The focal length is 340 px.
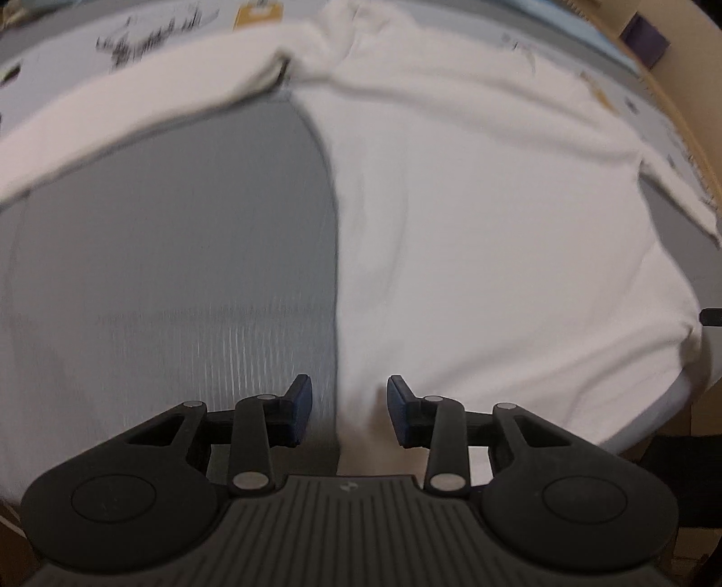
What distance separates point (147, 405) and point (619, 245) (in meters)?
0.45

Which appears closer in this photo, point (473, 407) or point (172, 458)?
point (172, 458)

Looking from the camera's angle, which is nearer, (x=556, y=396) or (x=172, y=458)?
(x=172, y=458)

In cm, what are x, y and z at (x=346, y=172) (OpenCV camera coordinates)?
(-0.5, -9.6, 23.8)

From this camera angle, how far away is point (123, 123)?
0.22 meters

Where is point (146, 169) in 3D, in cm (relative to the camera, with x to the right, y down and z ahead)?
(-15.7, -10.2, 20.9)

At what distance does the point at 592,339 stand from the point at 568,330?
1.28 inches

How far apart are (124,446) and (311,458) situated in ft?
0.41

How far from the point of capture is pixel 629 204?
320 millimetres

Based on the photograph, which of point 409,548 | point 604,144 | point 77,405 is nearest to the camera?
point 409,548

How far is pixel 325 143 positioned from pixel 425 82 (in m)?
0.16

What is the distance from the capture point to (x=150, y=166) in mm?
210

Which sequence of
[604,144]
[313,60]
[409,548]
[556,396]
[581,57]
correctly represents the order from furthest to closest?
1. [581,57]
2. [604,144]
3. [313,60]
4. [556,396]
5. [409,548]

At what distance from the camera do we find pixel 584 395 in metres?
0.22

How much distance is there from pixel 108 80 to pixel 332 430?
1.331ft

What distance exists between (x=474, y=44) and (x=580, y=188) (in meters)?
0.28

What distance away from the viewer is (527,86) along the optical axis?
0.35m

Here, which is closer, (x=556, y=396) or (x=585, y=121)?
(x=556, y=396)

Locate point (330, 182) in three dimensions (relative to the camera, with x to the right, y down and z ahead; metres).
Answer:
(-0.016, -0.086, 0.232)

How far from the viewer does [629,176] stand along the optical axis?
13.74 inches

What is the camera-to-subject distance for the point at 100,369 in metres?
0.16

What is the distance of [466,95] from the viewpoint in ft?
1.01

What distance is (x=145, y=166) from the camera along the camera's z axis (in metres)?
0.21
